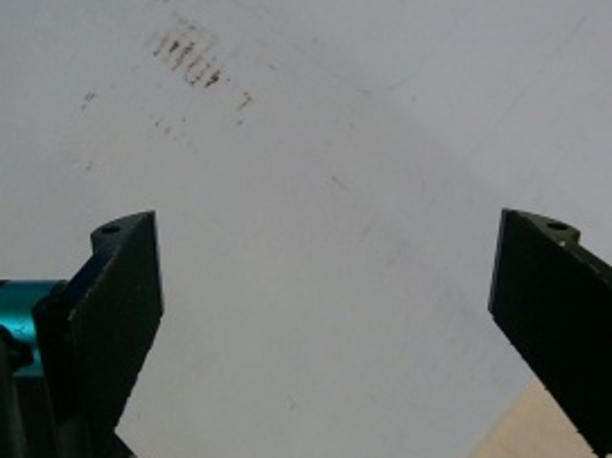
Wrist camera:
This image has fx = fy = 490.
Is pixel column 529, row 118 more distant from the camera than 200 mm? Yes
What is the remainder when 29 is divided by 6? The remainder is 5.
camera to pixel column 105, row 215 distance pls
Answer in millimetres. 369 mm
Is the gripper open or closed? The gripper is open, with a wide gap between its jaws.
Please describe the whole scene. Two black gripper jaws reach in from the left and right over a pale, mostly bare surface. The surface has brown, striped smudges near the top left and some faint bluish lines near the top. A teal part shows at the left edge, and a tan area is visible at the bottom right.
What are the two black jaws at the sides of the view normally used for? Gripping and holding objects
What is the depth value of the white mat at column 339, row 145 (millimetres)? 366 mm
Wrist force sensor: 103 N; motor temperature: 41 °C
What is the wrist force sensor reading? 103 N
